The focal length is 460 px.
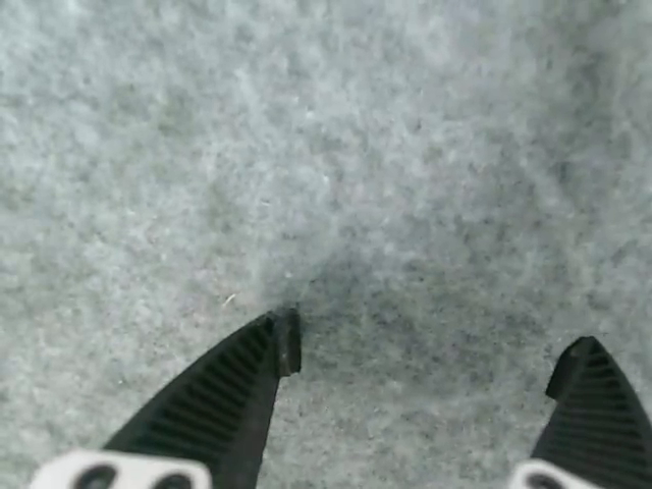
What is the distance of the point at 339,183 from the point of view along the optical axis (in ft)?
0.365

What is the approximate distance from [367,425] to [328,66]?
96 mm

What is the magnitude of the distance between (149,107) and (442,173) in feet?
0.228

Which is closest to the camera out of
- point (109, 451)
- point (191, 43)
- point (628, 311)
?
point (109, 451)

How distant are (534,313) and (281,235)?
0.235 ft

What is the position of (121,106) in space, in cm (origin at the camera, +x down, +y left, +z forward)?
(-3.1, 4.7, 10.2)

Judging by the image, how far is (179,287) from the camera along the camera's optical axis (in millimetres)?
116

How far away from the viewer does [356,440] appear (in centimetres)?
13.3

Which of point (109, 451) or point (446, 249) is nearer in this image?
point (109, 451)

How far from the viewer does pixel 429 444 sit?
0.135 m

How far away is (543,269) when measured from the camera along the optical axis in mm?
122

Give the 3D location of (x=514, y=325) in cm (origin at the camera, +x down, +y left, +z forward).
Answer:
(2.2, -4.9, 12.6)

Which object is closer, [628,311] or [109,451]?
[109,451]

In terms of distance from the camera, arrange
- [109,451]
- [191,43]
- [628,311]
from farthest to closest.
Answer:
[628,311] > [191,43] > [109,451]

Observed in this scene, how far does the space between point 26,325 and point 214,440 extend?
65 millimetres

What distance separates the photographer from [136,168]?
0.349ft

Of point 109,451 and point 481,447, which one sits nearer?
point 109,451

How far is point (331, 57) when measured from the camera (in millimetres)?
103

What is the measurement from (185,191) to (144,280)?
2.5 cm

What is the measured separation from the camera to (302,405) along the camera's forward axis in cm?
12.8

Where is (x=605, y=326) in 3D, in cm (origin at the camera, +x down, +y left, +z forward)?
(2.3, -7.5, 12.8)

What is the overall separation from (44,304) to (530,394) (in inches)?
5.22

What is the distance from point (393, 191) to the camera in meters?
0.113
